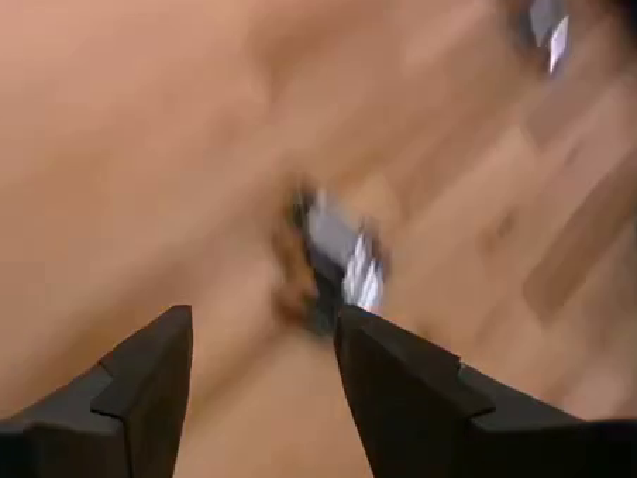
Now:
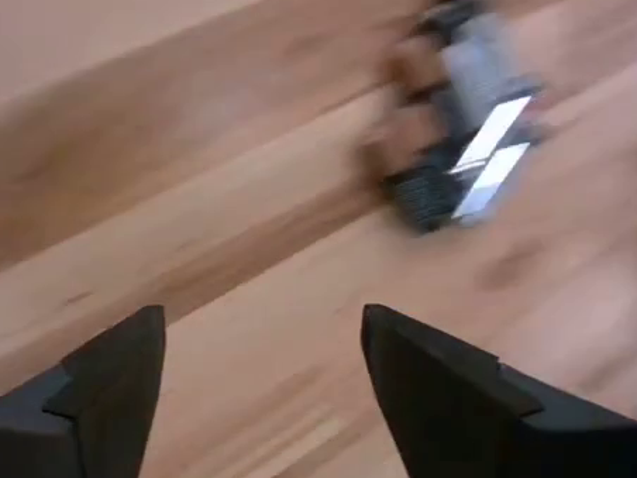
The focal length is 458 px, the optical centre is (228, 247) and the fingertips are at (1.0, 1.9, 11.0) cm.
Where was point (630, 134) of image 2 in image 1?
[461, 238]
